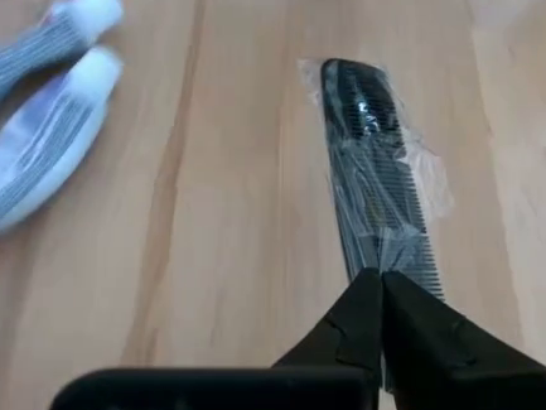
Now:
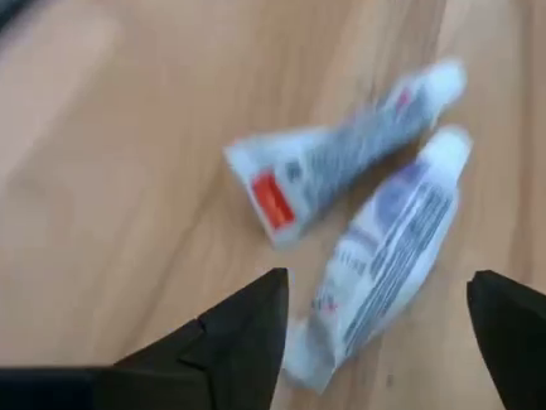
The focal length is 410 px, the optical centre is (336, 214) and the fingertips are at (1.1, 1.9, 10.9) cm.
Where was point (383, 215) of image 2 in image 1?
[26, 120]
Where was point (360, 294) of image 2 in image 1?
out of view
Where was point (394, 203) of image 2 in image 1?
[39, 110]
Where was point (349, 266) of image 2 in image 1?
out of view
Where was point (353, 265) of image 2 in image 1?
out of view
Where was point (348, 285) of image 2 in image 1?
out of view
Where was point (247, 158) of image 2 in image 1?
out of view
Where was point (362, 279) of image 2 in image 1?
[6, 173]
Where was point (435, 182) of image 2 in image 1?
[76, 93]
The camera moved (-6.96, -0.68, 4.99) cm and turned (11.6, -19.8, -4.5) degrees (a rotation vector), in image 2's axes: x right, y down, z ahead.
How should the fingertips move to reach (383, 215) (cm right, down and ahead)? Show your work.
In image 1: (26, 120)
Lens distortion: small
With the camera's turn undone = (26, 120) rotated by (-11.6, 19.8, 4.5) degrees = (217, 199)
Shift in x = 217 − 383 = -166 px
Pixels from centre = 217 − 336 = -119 px
Depth = (focal length × move right − pixels from centre × move ahead) ÷ shift = (410 × (-6.96) − (-119) × 4.99) ÷ (-166) = (-2853.6 − (-593.81)) ÷ (-166) = -2259.79 ÷ (-166) = 13.6 cm
Right of the camera = (x − centre x) × depth ÷ focal length = (383 − 336) × 13.6 ÷ 410 = 1.6 cm
Down from the camera = (y − centre y) × depth ÷ focal length = (215 − 214) × 13.6 ÷ 410 = 0.0 cm
Offset = (right, down, depth) − fingertips = (1.6, 0.0, 13.6) − (1.1, 1.9, 10.9) = (0.5, -1.9, 2.7) cm
Between the fingers? no
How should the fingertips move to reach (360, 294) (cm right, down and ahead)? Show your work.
In image 1: out of view, so can't triangulate
Estimated depth ≈ 12.5 cm
Right of the camera = (x − centre x) × depth ÷ focal length = (360 − 336) × 12.5 ÷ 410 = 0.7 cm
Down from the camera = (y − centre y) × depth ÷ focal length = (294 − 214) × 12.5 ÷ 410 = 2.4 cm
Offset = (right, down, depth) − fingertips = (0.7, 2.4, 12.5) − (1.1, 1.9, 10.9) = (-0.4, 0.5, 1.6) cm
Between the fingers? maybe
